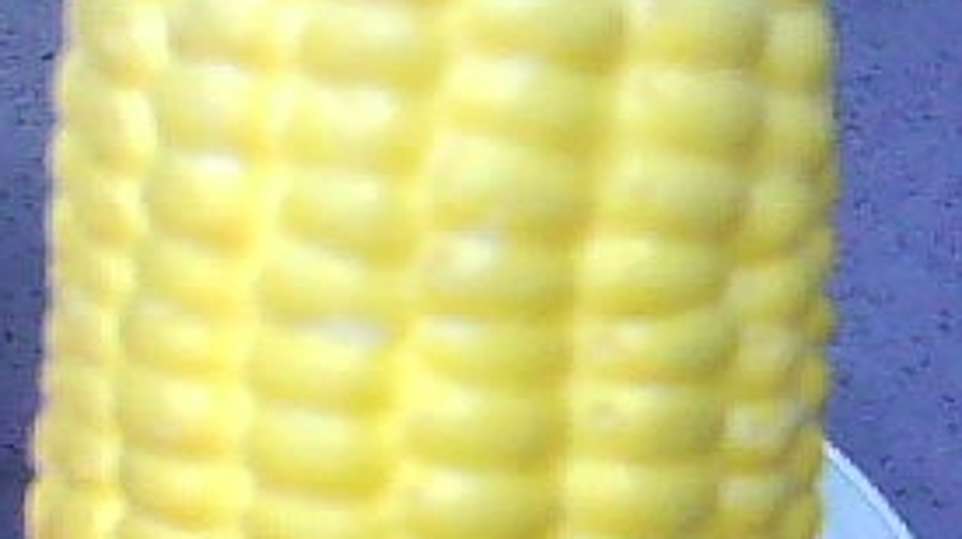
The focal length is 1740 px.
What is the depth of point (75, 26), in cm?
9.2
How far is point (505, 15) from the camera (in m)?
0.079
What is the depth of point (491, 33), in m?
0.079
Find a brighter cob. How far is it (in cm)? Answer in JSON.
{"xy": [425, 446], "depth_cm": 8.3}
